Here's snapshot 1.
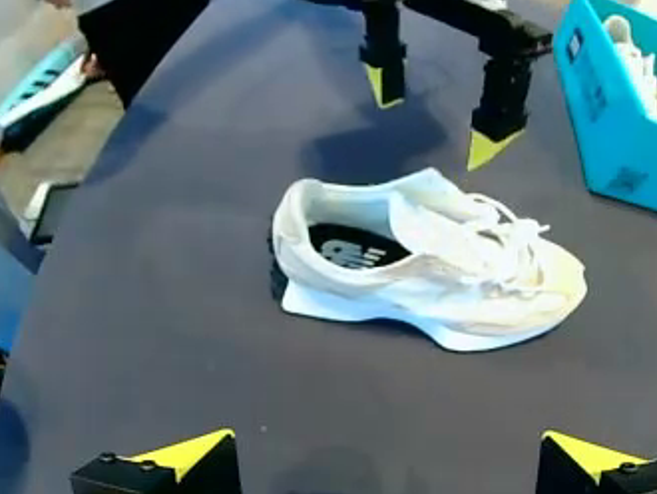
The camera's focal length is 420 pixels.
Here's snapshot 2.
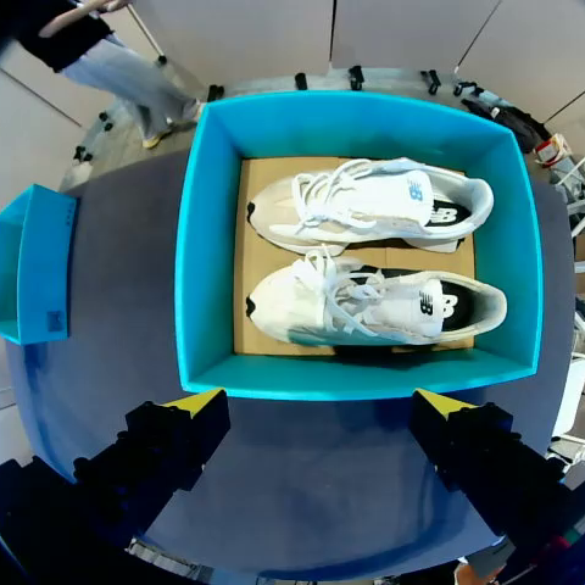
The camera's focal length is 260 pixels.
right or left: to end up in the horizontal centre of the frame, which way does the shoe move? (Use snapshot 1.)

left

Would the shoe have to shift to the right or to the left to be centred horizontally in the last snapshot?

left

